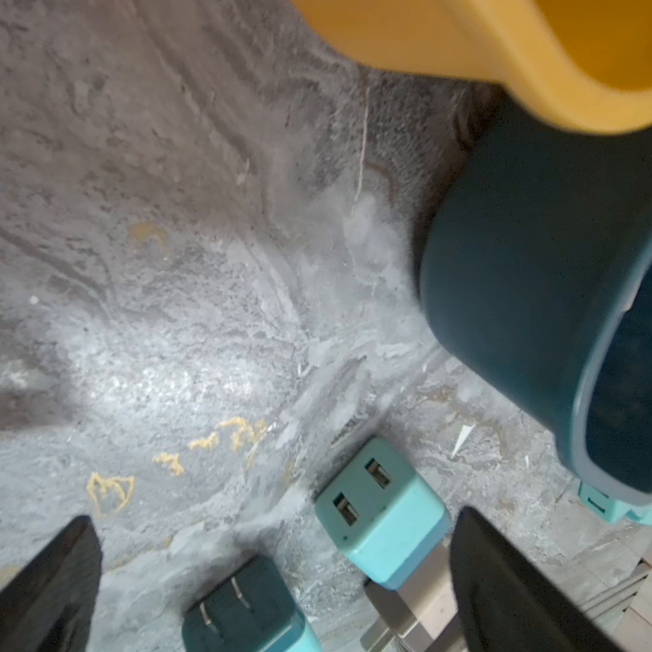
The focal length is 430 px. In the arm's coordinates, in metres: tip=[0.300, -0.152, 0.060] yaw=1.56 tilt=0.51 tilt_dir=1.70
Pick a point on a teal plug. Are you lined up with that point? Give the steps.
Teal plug: at (384, 517)
Going straight down, the gripper lands at: (205, 409)
Error right in the picture ≈ 0.056 m
Error up in the picture ≈ -0.049 m
Picture right, in the arm's axes = (cos(yaw), sin(yaw)) = (cos(1.56), sin(1.56)) = (0.011, 1.000)
Picture up, in the arm's axes = (-sin(yaw), cos(yaw)) = (-1.000, 0.011)
Move = error right · picture right + error up · picture up = 0.056 · (0.011, 1.000) + (-0.049) · (-1.000, 0.011) = (0.050, 0.055) m
Target = tip + move = (0.300, -0.152) + (0.050, 0.055) = (0.350, -0.097) m
Length of the move = √(0.050² + 0.055²) = 0.074 m
Lined up (within 0.02 m)? 0.074 ≥ 0.02, so no
